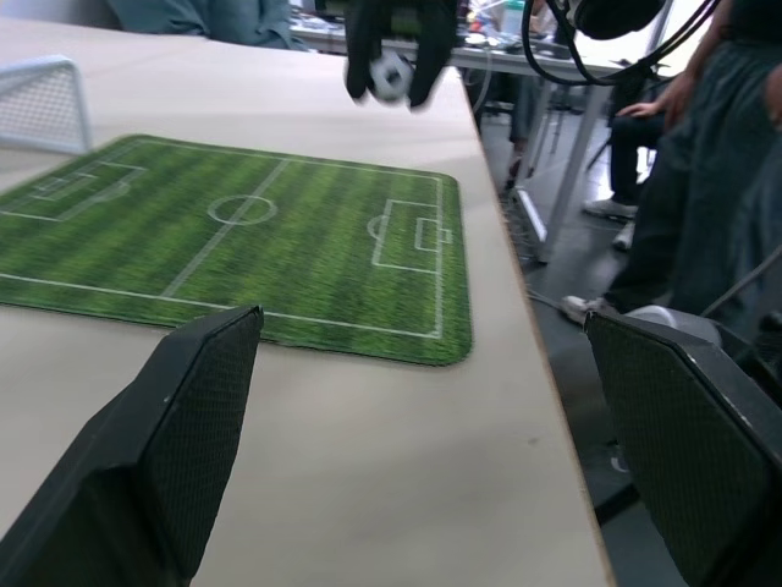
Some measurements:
What width must the gripper clear to close on the soccer ball at (392, 70)? A rough figure will do.
2 cm

What's the camera's distance to the soccer ball at (392, 70)? A rough figure will do.
24 cm

Give me the range from the camera to the goal at (50, 91). A rough figure will do.
31 cm

